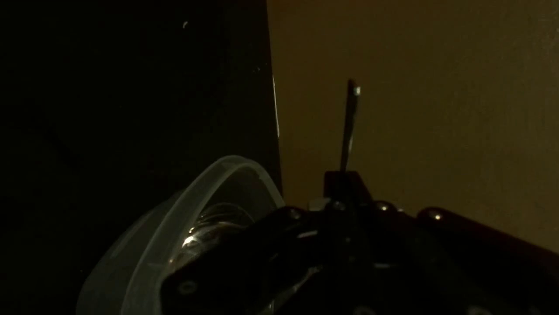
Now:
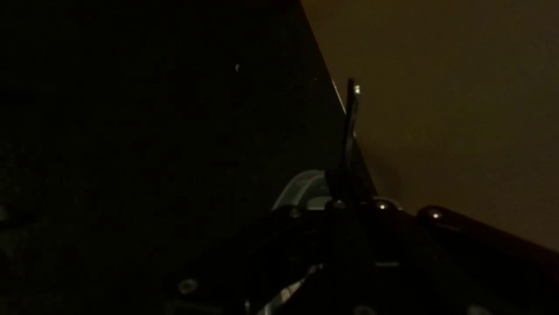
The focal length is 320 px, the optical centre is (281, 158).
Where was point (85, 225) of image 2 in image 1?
out of view
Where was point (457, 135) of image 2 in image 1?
[366, 163]
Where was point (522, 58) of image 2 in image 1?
[435, 115]
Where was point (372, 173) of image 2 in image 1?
[283, 176]
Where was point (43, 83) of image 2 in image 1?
out of view
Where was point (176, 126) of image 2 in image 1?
[95, 59]
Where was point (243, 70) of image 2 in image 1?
[189, 29]
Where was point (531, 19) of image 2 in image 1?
[451, 85]
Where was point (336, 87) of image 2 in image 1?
[274, 84]
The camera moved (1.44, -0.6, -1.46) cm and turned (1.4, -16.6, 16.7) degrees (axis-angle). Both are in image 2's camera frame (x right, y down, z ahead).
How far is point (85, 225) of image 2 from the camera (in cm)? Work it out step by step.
Match in image 1: out of view, so can't triangulate
Estimated depth ≈ 19.4 cm
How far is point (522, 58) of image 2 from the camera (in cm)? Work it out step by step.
Match in image 1: (435, 115)
Lens distortion: small
Without the rotation = (435, 115) rotated by (-1.4, 16.6, -16.7) degrees = (545, 49)
Disparity in x = 545 − 522 = 23 px
Pixels from centre = 545 − 281 = 264 px
Depth = (focal length × move right − pixels from centre × move ahead) / disparity = (320 × 1.44 − 264 × (-1.46)) / 23 = (460.8 − (-385.44)) / 23 = 846.24 / 23 = 36.8 cm
